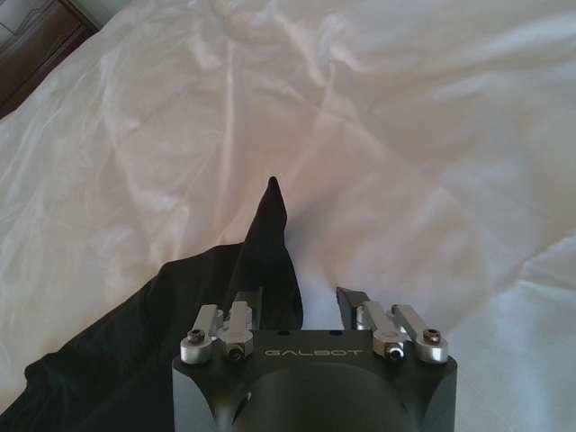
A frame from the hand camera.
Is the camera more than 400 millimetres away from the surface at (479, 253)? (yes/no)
no
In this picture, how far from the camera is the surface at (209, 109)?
479 millimetres
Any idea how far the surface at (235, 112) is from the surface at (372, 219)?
269 millimetres
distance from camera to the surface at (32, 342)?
410 millimetres
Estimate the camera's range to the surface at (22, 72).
2320 millimetres
